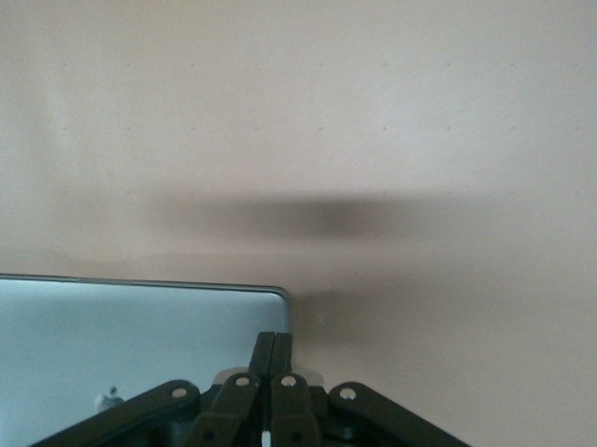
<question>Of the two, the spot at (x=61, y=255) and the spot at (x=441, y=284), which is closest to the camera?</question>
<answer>The spot at (x=441, y=284) is nearer the lens.</answer>
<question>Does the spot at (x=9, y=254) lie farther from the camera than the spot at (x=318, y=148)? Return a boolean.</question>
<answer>True</answer>
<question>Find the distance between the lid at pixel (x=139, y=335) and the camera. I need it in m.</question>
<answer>Around 0.281 m.</answer>
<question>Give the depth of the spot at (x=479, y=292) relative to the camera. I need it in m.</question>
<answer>Close to 0.239 m.</answer>
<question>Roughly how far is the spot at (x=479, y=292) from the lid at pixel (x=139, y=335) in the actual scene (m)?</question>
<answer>My estimate is 0.253 m.</answer>
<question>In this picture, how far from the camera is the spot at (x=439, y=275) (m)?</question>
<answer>0.243 m, roughly.</answer>
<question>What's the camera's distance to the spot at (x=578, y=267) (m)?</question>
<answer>It's 0.225 m away.</answer>
